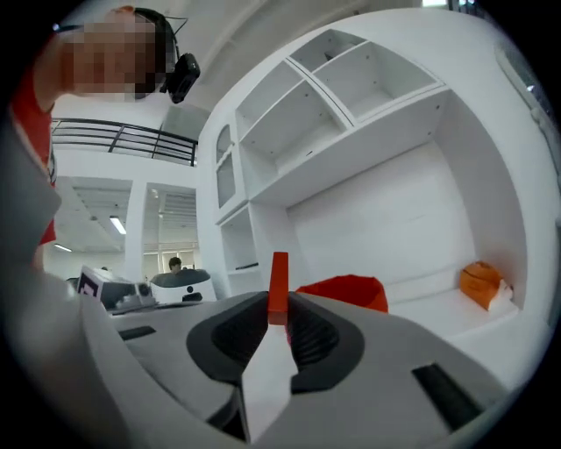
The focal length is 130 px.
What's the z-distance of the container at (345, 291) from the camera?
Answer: 248 millimetres.
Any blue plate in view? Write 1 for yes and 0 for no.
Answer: 0
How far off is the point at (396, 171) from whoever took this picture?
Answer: 346 millimetres.
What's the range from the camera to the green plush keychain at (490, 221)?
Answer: Green plush keychain not visible.
